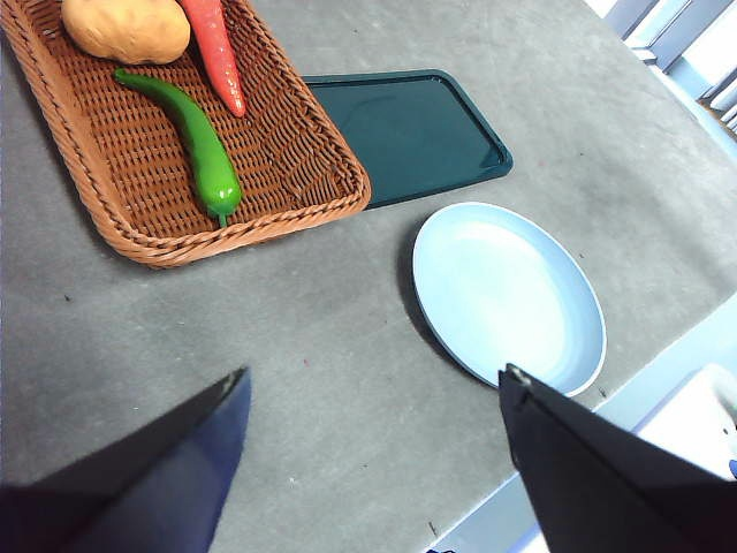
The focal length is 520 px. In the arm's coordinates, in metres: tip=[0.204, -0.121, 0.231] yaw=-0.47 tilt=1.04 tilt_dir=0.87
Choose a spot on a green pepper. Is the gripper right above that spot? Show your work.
Green pepper: at (219, 190)
Spot straight below the gripper: (238, 543)
Gap right in the image ≈ -0.054 m
Gap up in the image ≈ 0.214 m
Image right, in the arm's axes = (cos(yaw), sin(yaw)) = (cos(-0.47), sin(-0.47)) = (0.892, -0.453)
Image up, in the arm's axes = (-sin(yaw), cos(yaw)) = (0.453, 0.892)
Move = gap right × image right + gap up × image up = -0.054 × (0.892, -0.453) + 0.214 × (0.453, 0.892) = (0.049, 0.215) m
Target = tip + move = (0.204, -0.121) + (0.049, 0.215) = (0.253, 0.094) m
Length of the move = √(0.049² + 0.215²) = 0.221 m
Lined up (within 0.02 m)? 0.221 ≥ 0.02, so no
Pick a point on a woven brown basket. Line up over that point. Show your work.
Woven brown basket: at (303, 179)
Spot straight below the gripper: (238, 543)
Gap right in the image ≈ 0.008 m
Gap up in the image ≈ 0.267 m
Image right, in the arm's axes = (cos(yaw), sin(yaw)) = (cos(-0.47), sin(-0.47)) = (0.892, -0.453)
Image up, in the arm's axes = (-sin(yaw), cos(yaw)) = (0.453, 0.892)
Move = gap right × image right + gap up × image up = 0.008 × (0.892, -0.453) + 0.267 × (0.453, 0.892) = (0.128, 0.235) m
Target = tip + move = (0.204, -0.121) + (0.128, 0.235) = (0.332, 0.114) m
Length of the move = √(0.128² + 0.235²) = 0.268 m
Lined up before the move (within 0.02 m)? 0.268 ≥ 0.02, so no
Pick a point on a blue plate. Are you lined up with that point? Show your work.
Blue plate: at (504, 296)
Spot straight below the gripper: (238, 543)
Gap right in the image ≈ 0.213 m
Gap up in the image ≈ 0.220 m
Image right, in the arm's axes = (cos(yaw), sin(yaw)) = (cos(-0.47), sin(-0.47)) = (0.892, -0.453)
Image up, in the arm's axes = (-sin(yaw), cos(yaw)) = (0.453, 0.892)
Move = gap right × image right + gap up × image up = 0.213 × (0.892, -0.453) + 0.220 × (0.453, 0.892) = (0.290, 0.100) m
Target = tip + move = (0.204, -0.121) + (0.290, 0.100) = (0.494, -0.021) m
Length of the move = √(0.290² + 0.100²) = 0.307 m
Lined up (within 0.02 m)? 0.307 ≥ 0.02, so no
